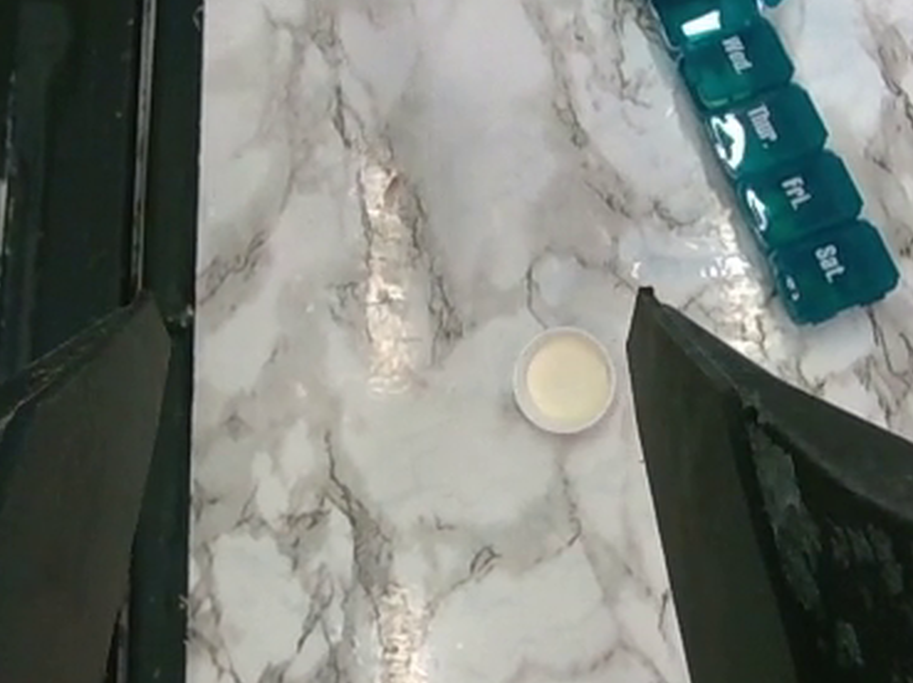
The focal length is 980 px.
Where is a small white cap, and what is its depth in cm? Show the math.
Position in the image: (562, 382)
Endpoints: (564, 327), (564, 431)
Size in pixels = 431 - 327 = 104 px
True size: about 4.0 cm
Distance from the camera = focal length * true size / size in pixels = 980 * 4.0 / 104 = 37.7 cm
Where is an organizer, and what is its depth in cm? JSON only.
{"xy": [800, 199], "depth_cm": 35.6}
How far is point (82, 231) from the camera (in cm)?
44.7
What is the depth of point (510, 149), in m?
0.41
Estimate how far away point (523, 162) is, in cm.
40.8
